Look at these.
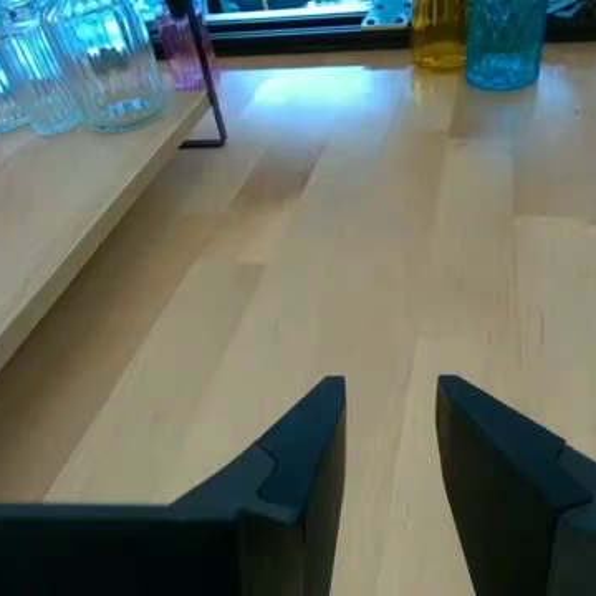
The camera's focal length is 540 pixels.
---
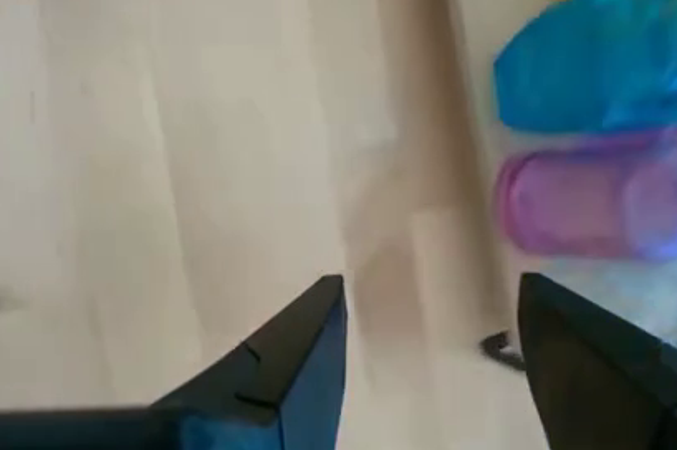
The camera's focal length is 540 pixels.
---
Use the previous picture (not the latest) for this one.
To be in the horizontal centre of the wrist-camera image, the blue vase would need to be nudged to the left.
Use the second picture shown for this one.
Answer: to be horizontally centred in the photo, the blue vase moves left.
